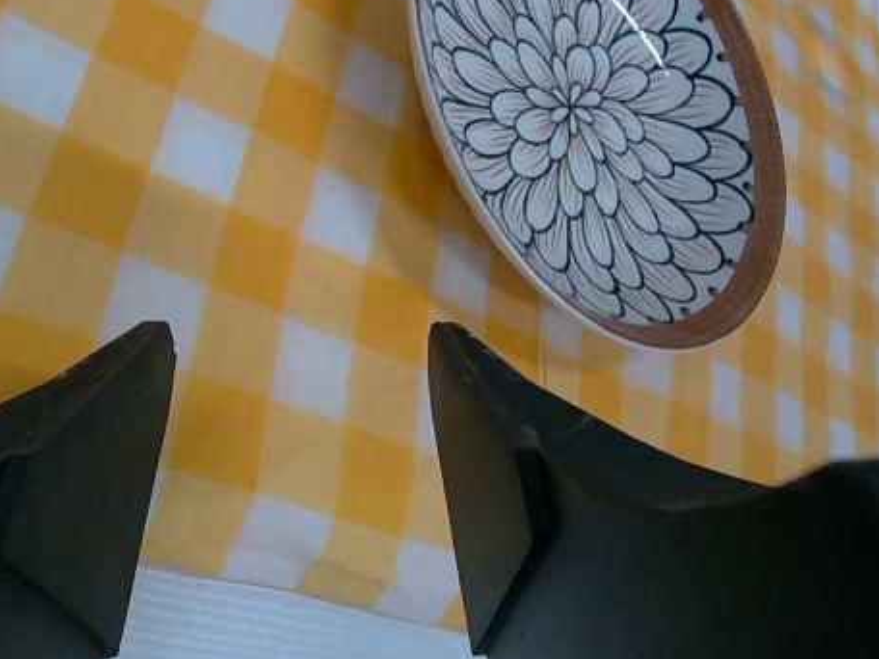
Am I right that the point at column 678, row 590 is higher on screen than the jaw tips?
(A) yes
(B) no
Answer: (B)
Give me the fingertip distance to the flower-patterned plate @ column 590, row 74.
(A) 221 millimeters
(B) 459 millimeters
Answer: (A)
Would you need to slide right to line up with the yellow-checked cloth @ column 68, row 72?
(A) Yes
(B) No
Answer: (B)
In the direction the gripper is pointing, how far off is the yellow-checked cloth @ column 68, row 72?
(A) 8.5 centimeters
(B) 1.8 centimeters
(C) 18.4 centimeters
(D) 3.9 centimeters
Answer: (A)
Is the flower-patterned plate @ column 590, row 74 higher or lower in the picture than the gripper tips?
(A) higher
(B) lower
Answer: (A)
